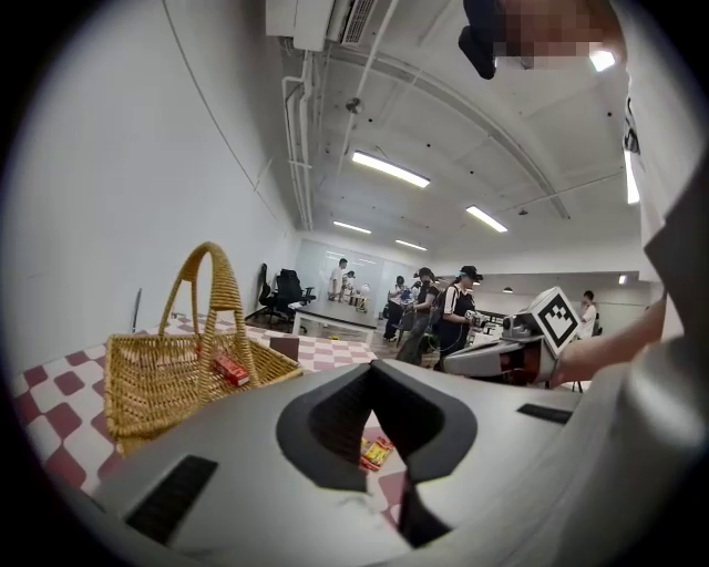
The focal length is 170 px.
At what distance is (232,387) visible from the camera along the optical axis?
5.62 inches

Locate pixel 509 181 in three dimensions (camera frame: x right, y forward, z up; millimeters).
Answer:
(2678, 2305, 1850)

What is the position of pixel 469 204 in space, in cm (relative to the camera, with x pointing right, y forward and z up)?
(241.4, 340.9, 176.8)

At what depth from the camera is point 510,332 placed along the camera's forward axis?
188 millimetres

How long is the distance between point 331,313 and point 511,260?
4.83 meters

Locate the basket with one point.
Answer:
(183, 375)

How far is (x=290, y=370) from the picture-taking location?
0.18 meters

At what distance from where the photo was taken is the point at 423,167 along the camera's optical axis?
278.6cm

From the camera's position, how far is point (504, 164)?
2.02 metres

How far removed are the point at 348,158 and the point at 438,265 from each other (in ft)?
13.95

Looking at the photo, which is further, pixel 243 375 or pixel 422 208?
pixel 422 208

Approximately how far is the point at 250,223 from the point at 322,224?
301.8cm

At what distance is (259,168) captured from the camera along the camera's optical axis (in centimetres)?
186.2

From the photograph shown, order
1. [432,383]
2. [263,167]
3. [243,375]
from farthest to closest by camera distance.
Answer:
[263,167] > [243,375] > [432,383]

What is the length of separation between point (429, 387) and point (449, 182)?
3904mm

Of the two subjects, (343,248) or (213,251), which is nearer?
(213,251)

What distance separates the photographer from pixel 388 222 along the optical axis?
203.34 inches

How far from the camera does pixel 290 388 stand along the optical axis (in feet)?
0.22
